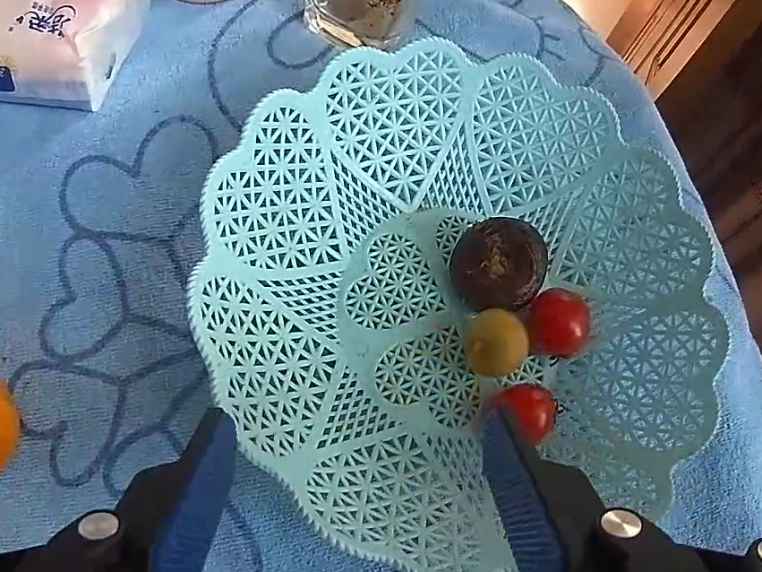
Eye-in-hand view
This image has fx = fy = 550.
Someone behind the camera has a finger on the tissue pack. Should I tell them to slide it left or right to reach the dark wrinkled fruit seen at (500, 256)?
right
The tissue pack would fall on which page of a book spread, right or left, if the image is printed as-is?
left
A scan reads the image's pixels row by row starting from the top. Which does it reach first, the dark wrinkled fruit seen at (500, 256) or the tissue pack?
the tissue pack
